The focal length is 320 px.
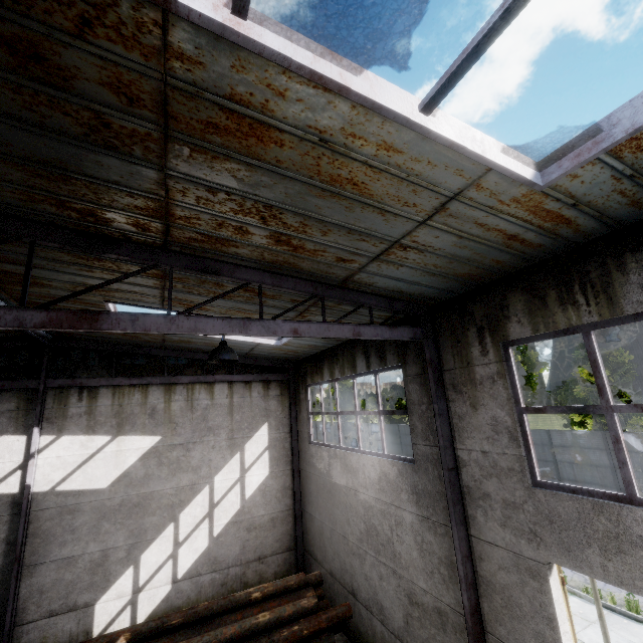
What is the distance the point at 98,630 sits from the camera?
8891mm

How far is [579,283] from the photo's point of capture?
4133mm

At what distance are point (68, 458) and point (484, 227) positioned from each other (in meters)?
12.2

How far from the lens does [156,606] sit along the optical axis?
953 centimetres

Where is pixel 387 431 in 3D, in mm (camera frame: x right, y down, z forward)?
(6979, 11666, 34094)

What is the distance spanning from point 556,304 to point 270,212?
3.97 meters

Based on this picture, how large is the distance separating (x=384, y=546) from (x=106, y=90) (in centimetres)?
907

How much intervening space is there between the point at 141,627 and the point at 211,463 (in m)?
4.73

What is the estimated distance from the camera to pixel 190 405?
11281 mm

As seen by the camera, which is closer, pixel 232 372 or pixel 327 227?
pixel 327 227

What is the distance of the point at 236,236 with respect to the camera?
164 inches

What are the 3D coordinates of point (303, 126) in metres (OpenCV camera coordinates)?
(-0.14, -1.56, 2.57)

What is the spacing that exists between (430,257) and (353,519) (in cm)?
752

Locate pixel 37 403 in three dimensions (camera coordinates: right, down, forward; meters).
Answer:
(-8.26, 2.38, 9.36)

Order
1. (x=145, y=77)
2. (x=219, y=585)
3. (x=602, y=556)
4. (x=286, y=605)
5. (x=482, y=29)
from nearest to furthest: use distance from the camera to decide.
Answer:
1. (x=482, y=29)
2. (x=145, y=77)
3. (x=602, y=556)
4. (x=286, y=605)
5. (x=219, y=585)

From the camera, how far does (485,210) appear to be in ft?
11.6

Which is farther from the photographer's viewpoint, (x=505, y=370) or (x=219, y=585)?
(x=219, y=585)

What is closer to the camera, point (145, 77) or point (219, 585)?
point (145, 77)

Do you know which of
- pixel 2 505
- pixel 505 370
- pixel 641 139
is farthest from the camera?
pixel 2 505

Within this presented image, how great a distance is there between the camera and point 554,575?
435 centimetres

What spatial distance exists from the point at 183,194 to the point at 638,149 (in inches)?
165

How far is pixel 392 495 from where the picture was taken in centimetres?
726

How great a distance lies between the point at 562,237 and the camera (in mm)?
4000
